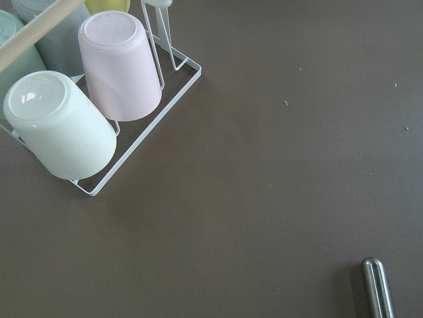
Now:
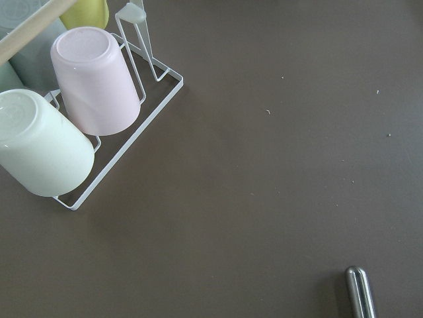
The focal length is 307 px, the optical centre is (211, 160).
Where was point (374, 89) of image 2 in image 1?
[392, 82]
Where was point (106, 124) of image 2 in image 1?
[129, 109]
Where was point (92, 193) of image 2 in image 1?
[111, 180]
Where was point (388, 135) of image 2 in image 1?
[406, 128]
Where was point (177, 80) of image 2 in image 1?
[195, 70]
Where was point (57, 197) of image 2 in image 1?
[76, 182]
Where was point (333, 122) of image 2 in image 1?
[350, 115]
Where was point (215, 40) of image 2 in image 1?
[233, 30]
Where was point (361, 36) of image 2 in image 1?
[379, 29]
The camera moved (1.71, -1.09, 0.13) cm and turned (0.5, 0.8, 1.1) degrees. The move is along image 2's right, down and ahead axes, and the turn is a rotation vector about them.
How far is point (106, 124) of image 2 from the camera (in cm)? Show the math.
Same point in image 1: (129, 109)
Lens distortion: small
Without the rotation = (129, 109) rotated by (-0.5, -0.8, -1.1) degrees = (124, 113)
Parallax in x = 124 − 106 = 18 px
Pixels from centre = 124 − 211 = -87 px
Depth = (focal length × move right − pixels from centre × move ahead) ÷ parallax = (307 × 1.71 − (-87) × 0.13) ÷ 18 = (524.97 − (-11.31)) ÷ 18 = 536.28 ÷ 18 = 29.8 cm
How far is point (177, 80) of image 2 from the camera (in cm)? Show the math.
Same point in image 1: (195, 70)
Lens distortion: small
Without the rotation = (195, 70) rotated by (-0.5, -0.8, -1.1) degrees = (189, 73)
Parallax in x = 189 − 177 = 12 px
Pixels from centre = 189 − 211 = -22 px
Depth = (focal length × move right − pixels from centre × move ahead) ÷ parallax = (307 × 1.71 − (-22) × 0.13) ÷ 12 = (524.97 − (-2.86)) ÷ 12 = 527.83 ÷ 12 = 44.0 cm
